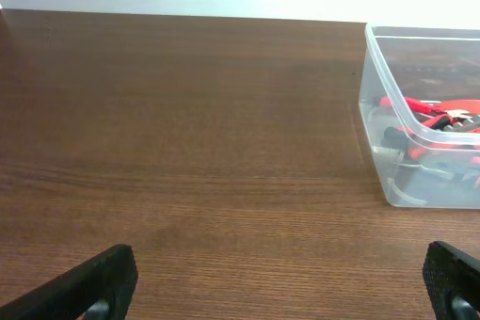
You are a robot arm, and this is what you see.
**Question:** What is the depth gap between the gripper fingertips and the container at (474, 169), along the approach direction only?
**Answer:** 5 inches.

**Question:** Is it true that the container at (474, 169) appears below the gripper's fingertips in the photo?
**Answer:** No.

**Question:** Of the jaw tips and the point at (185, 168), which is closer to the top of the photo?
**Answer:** The point at (185, 168).

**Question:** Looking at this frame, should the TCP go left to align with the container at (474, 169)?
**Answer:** No.

